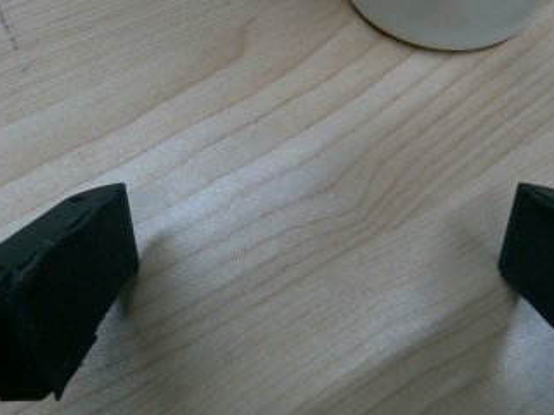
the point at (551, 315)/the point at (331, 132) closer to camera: the point at (551, 315)
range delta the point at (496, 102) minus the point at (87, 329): 0.045 m
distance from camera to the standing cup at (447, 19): 0.111 m
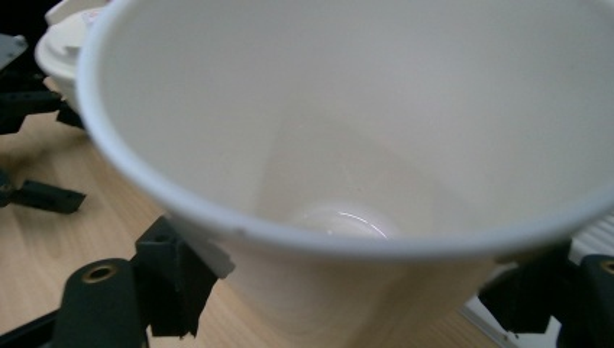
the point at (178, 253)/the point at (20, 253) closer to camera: the point at (178, 253)
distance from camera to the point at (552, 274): 0.069 m
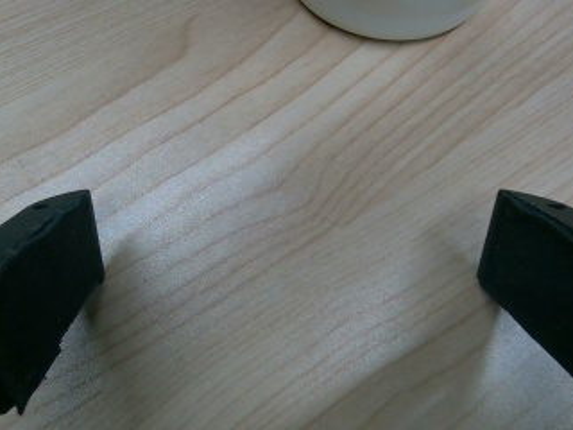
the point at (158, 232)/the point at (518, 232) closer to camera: the point at (518, 232)
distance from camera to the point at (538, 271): 0.074 m
